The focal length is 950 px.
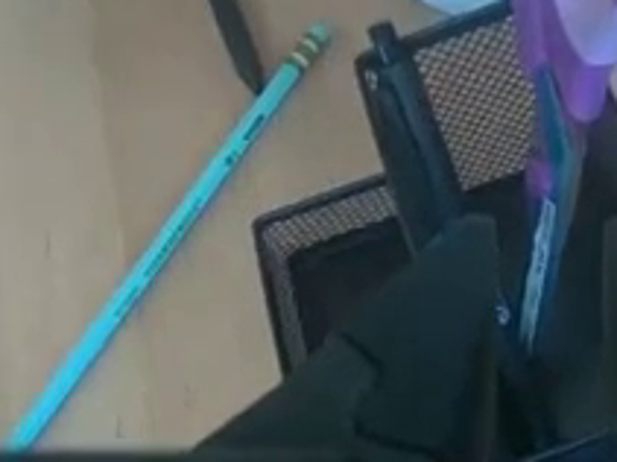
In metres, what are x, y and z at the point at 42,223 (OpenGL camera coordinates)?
(-0.092, 0.004, -0.358)

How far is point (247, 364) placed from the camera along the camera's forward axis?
31.1cm

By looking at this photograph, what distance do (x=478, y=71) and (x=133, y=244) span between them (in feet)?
0.505

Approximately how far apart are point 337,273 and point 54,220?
0.112m

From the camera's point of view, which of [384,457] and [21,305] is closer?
[384,457]

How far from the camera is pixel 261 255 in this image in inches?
11.15

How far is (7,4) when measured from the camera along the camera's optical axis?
408 mm

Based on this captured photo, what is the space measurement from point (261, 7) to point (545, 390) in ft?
0.630

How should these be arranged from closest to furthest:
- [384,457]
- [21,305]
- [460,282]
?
[384,457] → [460,282] → [21,305]

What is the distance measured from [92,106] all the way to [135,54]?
2.6cm

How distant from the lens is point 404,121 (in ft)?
0.724

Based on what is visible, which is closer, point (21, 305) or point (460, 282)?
point (460, 282)

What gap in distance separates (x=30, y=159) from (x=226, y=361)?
0.386 feet

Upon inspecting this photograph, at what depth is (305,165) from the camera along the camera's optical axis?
333mm

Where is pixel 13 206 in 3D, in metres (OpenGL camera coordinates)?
(-0.105, 0.010, -0.365)

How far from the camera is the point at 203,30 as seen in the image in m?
0.371

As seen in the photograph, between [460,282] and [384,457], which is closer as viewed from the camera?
[384,457]

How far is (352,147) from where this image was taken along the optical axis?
330mm

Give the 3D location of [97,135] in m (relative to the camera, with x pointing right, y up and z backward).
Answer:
(-0.076, 0.036, -0.366)

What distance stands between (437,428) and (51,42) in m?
0.358

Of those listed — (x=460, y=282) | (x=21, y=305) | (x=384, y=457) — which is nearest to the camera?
(x=384, y=457)

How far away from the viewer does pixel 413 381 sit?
0.227 feet

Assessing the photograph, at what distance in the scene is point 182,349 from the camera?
0.320 metres
